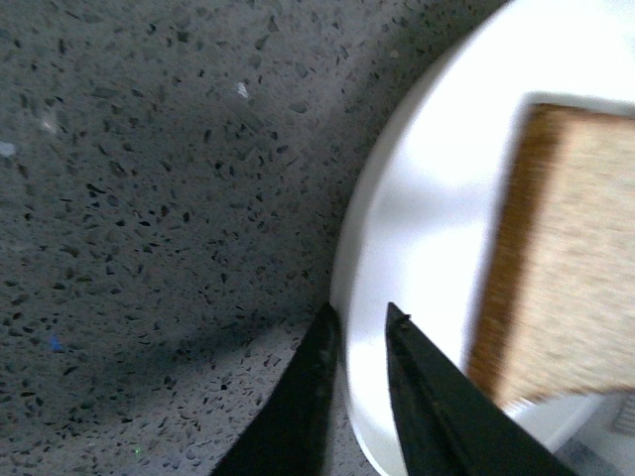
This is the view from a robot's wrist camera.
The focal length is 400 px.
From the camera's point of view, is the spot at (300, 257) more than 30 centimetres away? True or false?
false
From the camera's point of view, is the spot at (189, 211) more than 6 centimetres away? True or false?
true
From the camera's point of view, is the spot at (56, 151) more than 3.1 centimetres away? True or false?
true
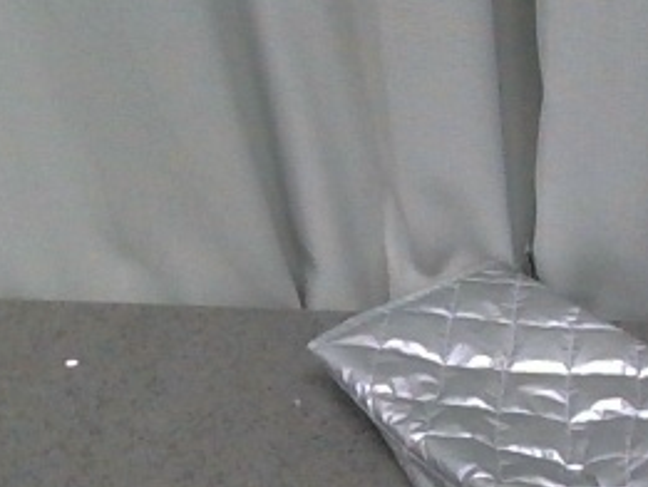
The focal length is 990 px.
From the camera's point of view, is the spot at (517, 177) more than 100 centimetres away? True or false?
false
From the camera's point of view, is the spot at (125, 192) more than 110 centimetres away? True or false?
false
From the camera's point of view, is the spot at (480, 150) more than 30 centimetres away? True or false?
true
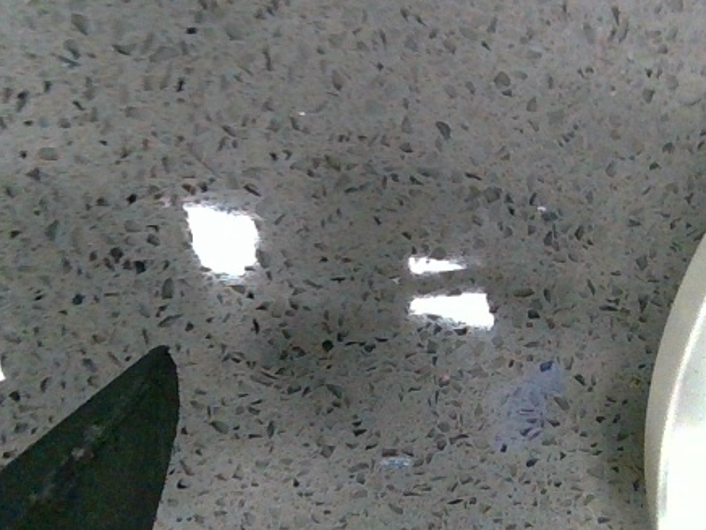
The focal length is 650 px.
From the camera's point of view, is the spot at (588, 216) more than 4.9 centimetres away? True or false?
true
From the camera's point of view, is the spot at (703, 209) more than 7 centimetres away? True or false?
true
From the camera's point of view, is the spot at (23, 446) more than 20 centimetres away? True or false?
false
